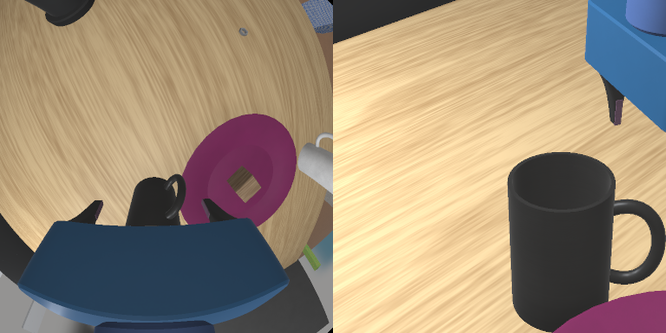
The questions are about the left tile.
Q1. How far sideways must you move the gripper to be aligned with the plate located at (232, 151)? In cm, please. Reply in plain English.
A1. Seen from the wrist camera, the plate located at (232, 151) is offset from the fingertips by 12.9 cm right.

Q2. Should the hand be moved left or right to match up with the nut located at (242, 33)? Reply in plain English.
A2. From the hand's current position, the nut located at (242, 33) is to the right.

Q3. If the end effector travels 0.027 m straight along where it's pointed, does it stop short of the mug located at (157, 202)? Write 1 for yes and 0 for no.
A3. 1

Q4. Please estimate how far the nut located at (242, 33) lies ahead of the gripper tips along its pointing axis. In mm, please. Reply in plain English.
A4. Projected onto the approach axis, the distance from the fingertips to the nut located at (242, 33) comes to 96 mm.

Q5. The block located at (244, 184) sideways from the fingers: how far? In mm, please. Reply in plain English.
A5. Seen from the wrist camera, the block located at (244, 184) is offset from the fingertips by 138 mm right.

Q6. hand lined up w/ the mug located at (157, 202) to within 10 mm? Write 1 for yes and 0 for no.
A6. 0

